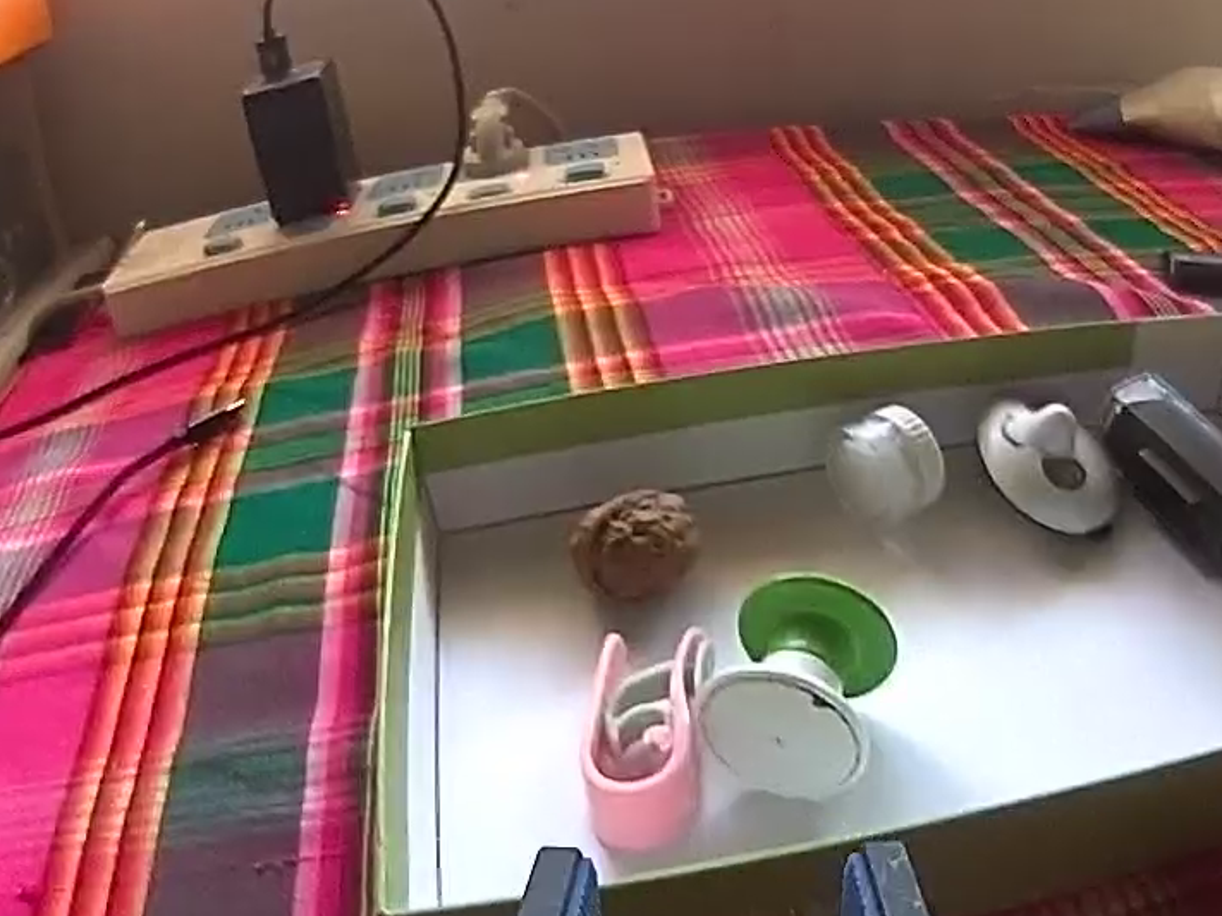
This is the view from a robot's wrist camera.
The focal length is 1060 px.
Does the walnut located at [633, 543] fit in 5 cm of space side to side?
Yes

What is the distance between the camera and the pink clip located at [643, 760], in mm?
202

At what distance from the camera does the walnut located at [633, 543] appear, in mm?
237

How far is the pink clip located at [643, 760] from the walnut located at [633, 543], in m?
0.06

